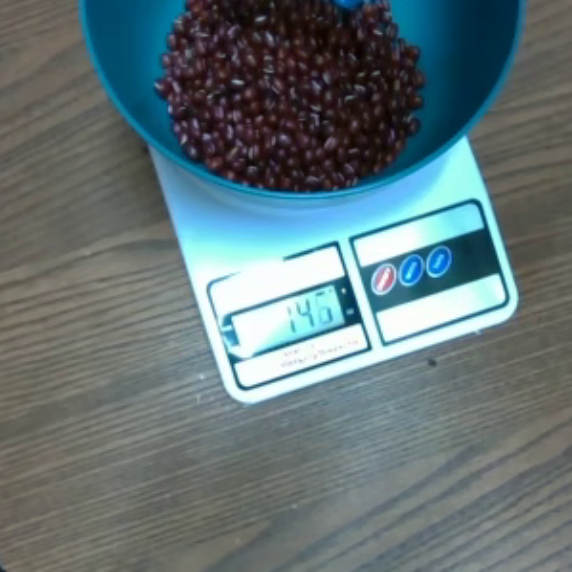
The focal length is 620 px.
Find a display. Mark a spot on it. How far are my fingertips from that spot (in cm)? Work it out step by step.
Where the fingertips would meet: at (295, 559), depth ≈ 9.5 cm
Display: at (303, 316), depth ≈ 30.3 cm
Forward = object depth - fingertip depth = 30.3 - 9.5 = 20.8 cm
Right of the fingertips ≈ 0.2 cm
Down from the fingertips ≈ -4.5 cm
Total distance = √(forward² + right² + down²) = √(20.8² + 0.2² + (-4.5)²) = 21.3 cm
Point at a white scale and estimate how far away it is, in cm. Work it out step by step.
Position in the image: (341, 282)
Edge pixels: (192, 281), (484, 190)
Span in the image = √((484 - 192)² + (281 - 190)²) = 306 px
Actual span ≈ 15.1 cm
Depth = focal length × actual span / span in the image = 620 × 15.1 / 306 = 30.6 cm
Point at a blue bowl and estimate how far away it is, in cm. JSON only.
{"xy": [463, 23], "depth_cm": 27.3}
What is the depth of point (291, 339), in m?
0.303
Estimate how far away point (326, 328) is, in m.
0.303
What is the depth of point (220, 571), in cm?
30.8
